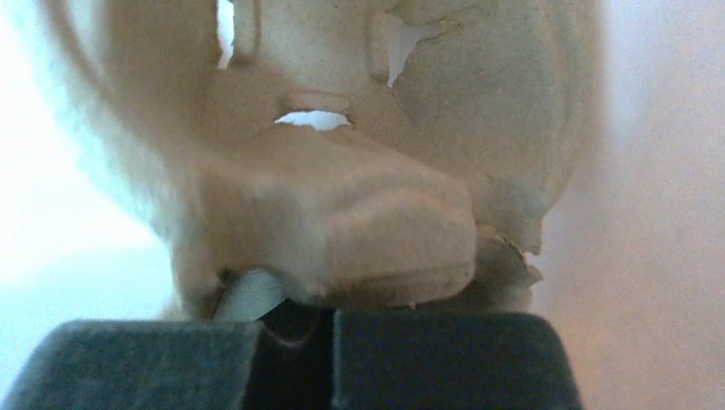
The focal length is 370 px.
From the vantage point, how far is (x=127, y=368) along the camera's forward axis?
0.030 m

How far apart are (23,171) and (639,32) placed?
263mm

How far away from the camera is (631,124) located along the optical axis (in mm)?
125

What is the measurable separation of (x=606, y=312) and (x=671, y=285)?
3.0cm

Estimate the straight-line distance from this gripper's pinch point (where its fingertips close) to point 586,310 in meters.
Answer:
0.127

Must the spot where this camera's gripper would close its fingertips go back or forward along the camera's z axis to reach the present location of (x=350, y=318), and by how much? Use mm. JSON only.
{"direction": "back", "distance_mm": 114}

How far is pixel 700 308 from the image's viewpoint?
0.557 feet

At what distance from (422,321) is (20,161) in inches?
8.94

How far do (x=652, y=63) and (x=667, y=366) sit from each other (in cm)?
17.3

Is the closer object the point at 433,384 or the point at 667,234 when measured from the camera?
the point at 433,384

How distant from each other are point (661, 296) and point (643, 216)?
0.052 metres

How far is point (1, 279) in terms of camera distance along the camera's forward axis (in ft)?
0.722

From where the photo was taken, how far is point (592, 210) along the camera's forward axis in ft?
0.483

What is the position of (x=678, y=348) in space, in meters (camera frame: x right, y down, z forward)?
(0.162, 0.071, 0.188)

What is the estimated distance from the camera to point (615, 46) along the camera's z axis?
111 mm

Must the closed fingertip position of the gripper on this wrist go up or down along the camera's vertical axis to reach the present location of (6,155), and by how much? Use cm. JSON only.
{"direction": "up", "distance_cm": 4.3}

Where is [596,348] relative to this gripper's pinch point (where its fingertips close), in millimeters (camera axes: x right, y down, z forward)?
(134, 58, 49)

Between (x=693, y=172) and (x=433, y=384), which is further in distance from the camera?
(x=693, y=172)

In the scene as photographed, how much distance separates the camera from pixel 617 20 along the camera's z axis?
10.7 cm

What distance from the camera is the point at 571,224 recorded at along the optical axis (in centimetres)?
15.3

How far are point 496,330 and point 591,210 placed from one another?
0.140 meters

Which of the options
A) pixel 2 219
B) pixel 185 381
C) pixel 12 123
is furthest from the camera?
pixel 2 219

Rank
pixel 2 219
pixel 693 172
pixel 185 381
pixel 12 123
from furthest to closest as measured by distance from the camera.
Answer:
pixel 2 219 > pixel 12 123 > pixel 693 172 > pixel 185 381

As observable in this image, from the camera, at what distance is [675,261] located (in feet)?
0.511

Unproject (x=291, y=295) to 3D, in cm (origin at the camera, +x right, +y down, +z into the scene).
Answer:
(-1.6, 2.0, 8.4)

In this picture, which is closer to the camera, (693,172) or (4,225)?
(693,172)

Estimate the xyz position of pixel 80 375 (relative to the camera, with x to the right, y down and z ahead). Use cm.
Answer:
(-2.3, 1.4, 3.0)
